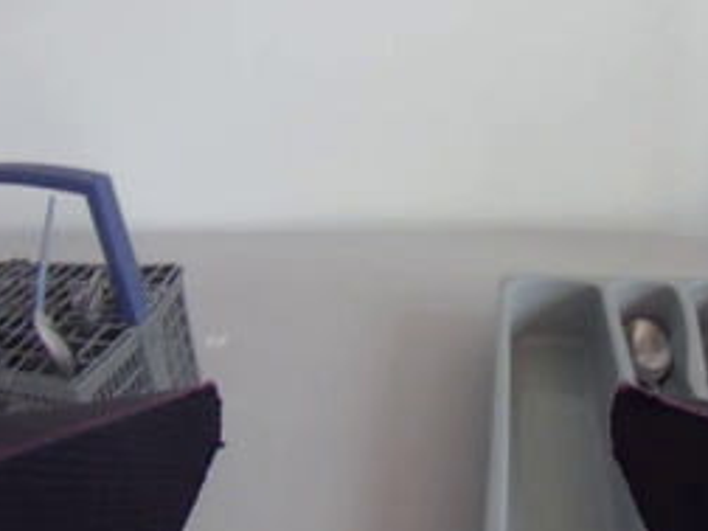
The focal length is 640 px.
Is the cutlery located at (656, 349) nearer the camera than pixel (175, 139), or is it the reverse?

the cutlery located at (656, 349)

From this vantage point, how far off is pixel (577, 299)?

49.9 centimetres

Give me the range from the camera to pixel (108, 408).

7.7 centimetres

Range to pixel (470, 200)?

77.8 centimetres

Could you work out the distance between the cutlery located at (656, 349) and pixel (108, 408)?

47.2 centimetres

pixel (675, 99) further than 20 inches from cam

yes

